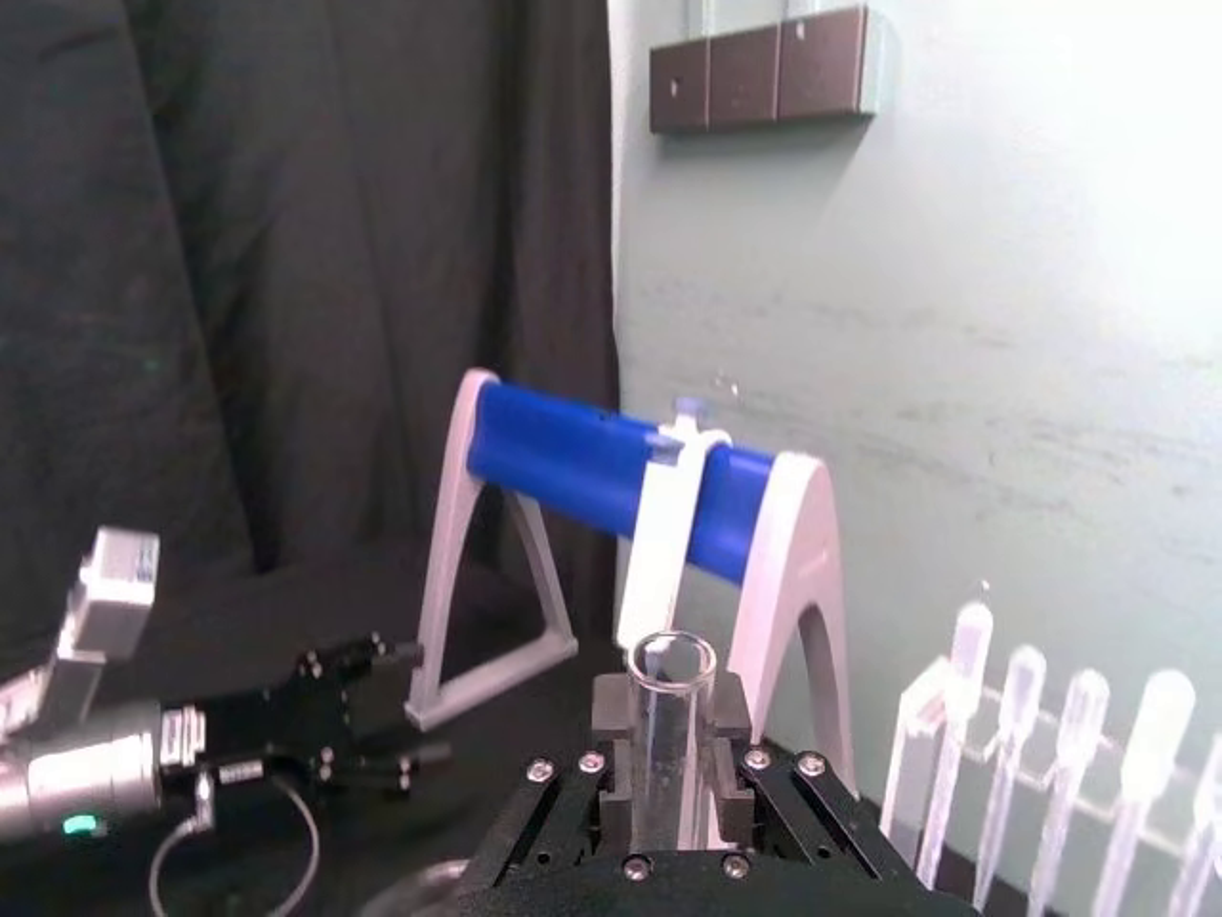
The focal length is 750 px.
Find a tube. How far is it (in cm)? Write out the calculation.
Position in the image: (673, 663)
Endpoints: (632, 742), (707, 742)
Size in the image = 707 - 632 = 75 px
True size: about 1.4 cm
Depth = focal length * true size / size in the image = 750 * 1.4 / 75 = 14.0 cm
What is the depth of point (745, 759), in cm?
13.8
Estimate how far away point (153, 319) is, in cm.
70.9
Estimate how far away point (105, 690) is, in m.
0.66
